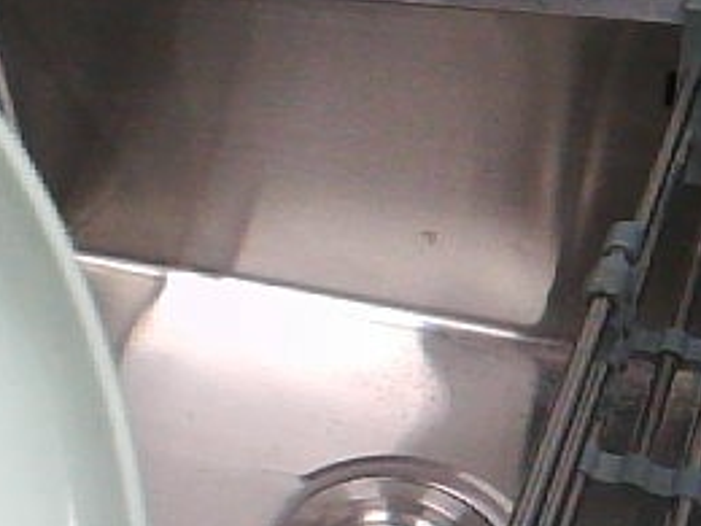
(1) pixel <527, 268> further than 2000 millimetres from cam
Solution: No.
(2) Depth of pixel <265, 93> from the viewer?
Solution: 679 millimetres.
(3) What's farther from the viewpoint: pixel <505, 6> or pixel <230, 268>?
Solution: Pixel <230, 268>.
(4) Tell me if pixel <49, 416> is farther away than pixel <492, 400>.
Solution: No.
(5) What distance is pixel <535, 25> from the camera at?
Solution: 609 millimetres.
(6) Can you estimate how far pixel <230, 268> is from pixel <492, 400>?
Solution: 171 millimetres.
